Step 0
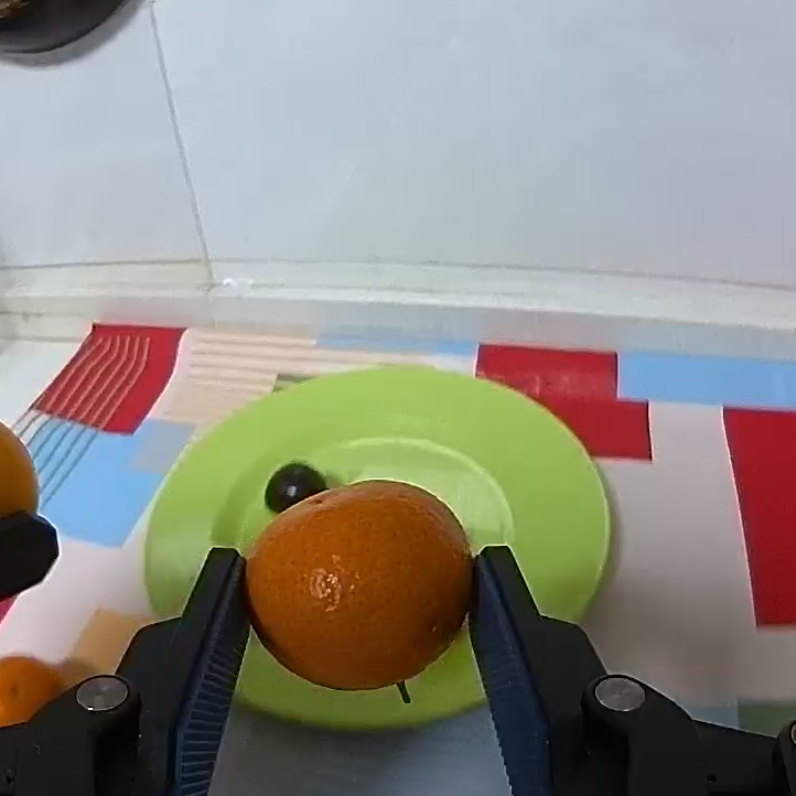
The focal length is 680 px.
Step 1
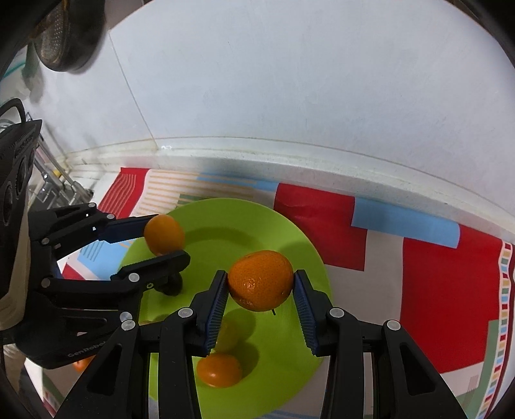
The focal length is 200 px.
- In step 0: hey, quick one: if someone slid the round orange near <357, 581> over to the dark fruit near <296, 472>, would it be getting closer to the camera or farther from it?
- farther
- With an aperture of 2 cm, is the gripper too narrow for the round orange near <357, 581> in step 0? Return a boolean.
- true
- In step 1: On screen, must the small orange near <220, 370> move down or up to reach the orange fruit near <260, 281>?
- up
